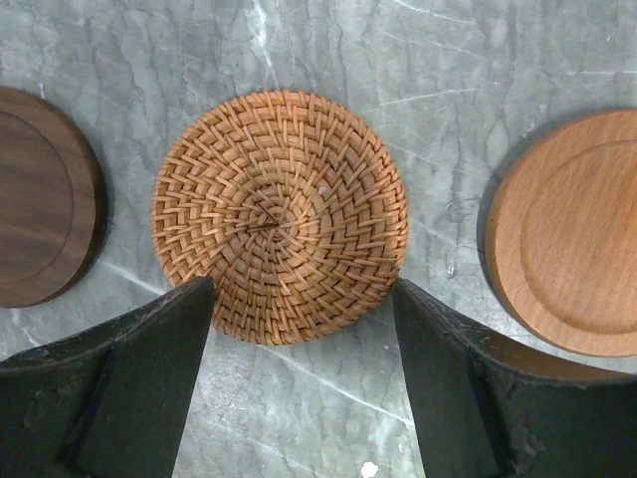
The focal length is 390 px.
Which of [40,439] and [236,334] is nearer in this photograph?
[40,439]

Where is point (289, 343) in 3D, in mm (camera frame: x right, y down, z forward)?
(-11, 40, 154)

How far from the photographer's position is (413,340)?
11.8 cm

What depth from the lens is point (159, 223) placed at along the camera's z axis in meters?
0.151

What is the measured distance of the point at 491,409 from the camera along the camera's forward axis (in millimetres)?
65

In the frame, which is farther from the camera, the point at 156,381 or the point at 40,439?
the point at 156,381

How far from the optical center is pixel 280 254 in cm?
15.1

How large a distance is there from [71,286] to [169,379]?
81mm

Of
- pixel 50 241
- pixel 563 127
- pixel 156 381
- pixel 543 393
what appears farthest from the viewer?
pixel 50 241

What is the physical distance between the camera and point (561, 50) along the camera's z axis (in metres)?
0.139

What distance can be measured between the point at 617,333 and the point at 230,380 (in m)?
0.152

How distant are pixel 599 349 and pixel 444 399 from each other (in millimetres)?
94

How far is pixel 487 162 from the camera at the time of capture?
0.477 feet

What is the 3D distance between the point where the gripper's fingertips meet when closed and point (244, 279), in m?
0.030

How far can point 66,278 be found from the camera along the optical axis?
0.514 ft

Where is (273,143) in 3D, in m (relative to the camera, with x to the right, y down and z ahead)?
(-0.017, -0.037, 0.147)

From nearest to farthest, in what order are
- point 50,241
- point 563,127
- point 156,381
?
point 156,381 < point 563,127 < point 50,241

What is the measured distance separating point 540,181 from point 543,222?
0.049ft

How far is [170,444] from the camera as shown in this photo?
11.1 cm

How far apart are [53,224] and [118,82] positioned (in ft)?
0.205

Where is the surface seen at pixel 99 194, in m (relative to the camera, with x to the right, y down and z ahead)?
(-0.086, -0.019, 0.153)

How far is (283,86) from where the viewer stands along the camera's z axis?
14.7 centimetres

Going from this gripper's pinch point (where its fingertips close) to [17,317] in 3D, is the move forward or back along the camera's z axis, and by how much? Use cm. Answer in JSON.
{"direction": "forward", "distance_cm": 1.9}

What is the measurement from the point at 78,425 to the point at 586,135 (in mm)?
167

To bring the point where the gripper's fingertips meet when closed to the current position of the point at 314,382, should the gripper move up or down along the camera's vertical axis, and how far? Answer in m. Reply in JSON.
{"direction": "down", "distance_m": 0.040}

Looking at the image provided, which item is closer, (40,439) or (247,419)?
(40,439)

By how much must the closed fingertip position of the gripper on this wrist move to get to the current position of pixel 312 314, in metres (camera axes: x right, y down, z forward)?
(-0.003, 0.010, 0.003)
